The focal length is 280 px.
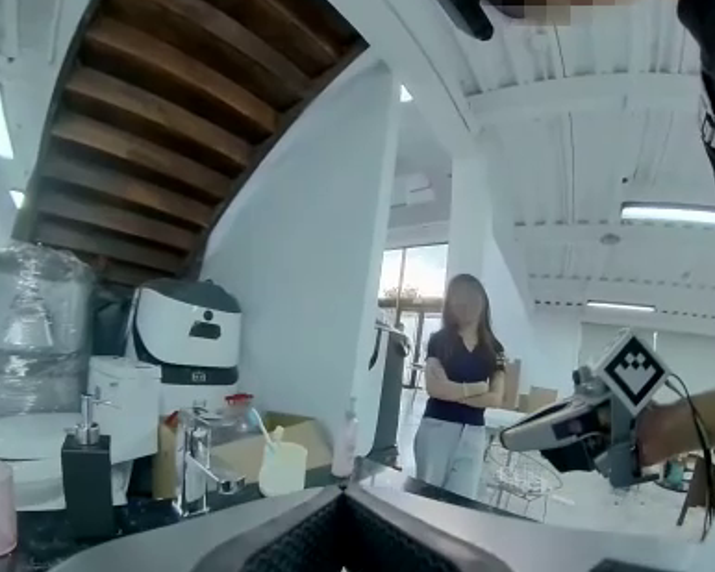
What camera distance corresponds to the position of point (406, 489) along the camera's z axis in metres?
0.518

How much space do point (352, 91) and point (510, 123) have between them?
1.110 metres

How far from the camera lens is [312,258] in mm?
1376

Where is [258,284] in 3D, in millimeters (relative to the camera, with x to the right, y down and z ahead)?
(-587, -24, 1628)

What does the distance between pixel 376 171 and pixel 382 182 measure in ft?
0.214

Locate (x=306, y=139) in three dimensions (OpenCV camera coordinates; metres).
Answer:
(-0.302, -0.927, 1.718)

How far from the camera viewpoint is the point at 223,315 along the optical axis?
1324 millimetres

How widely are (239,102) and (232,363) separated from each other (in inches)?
56.82

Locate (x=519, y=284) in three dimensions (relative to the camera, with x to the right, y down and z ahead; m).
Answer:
(2.523, -0.106, 4.166)

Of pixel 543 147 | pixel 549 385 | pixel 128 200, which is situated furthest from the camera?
pixel 549 385

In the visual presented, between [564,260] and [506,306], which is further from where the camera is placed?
[506,306]

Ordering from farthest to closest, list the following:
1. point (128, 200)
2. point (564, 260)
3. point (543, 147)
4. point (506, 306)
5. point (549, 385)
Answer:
point (506, 306) → point (549, 385) → point (564, 260) → point (543, 147) → point (128, 200)

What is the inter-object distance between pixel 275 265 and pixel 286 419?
842 millimetres

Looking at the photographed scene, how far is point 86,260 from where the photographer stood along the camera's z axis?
5.230ft

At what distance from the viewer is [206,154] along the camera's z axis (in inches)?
63.19

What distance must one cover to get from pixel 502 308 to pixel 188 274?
18.383 ft

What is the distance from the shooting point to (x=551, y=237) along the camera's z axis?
9.521 feet

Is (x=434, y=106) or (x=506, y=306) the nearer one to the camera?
(x=434, y=106)

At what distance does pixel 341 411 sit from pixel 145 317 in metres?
1.012

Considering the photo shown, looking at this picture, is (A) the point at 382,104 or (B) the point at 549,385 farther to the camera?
(B) the point at 549,385

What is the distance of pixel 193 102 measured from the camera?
4.428 feet

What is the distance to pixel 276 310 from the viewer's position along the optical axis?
144.9 centimetres

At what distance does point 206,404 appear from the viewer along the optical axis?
1.144m
